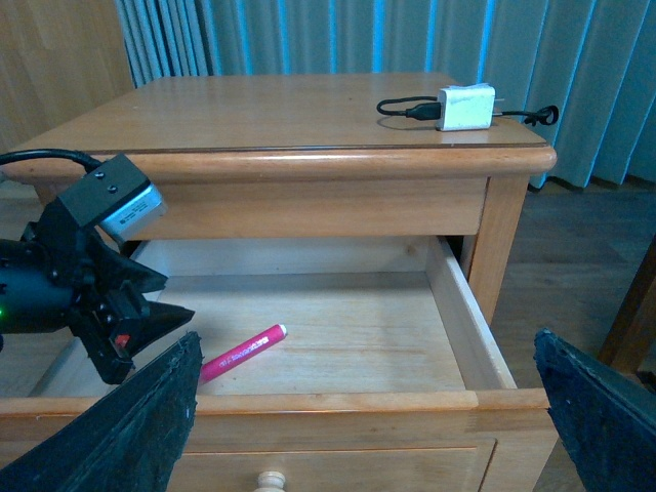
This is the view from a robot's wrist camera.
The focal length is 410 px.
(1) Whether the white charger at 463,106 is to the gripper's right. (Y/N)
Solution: Y
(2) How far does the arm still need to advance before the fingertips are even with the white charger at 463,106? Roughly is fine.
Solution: 13 inches
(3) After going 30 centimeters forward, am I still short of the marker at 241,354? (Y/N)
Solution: N
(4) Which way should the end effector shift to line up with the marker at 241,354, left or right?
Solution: left
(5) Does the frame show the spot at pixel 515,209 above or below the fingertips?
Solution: above
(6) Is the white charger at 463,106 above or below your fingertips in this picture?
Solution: above
